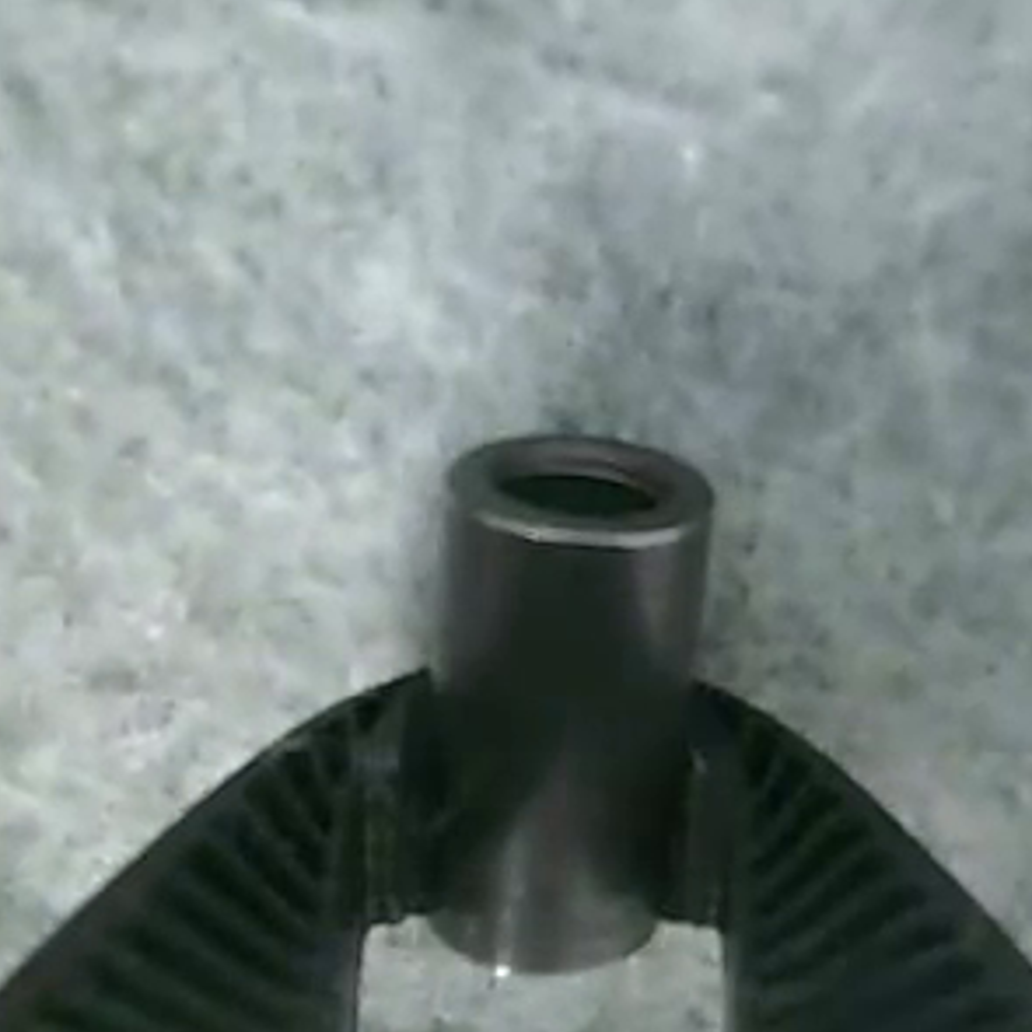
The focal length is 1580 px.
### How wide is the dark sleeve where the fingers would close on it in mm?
roughly 17 millimetres

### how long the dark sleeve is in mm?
roughly 37 millimetres

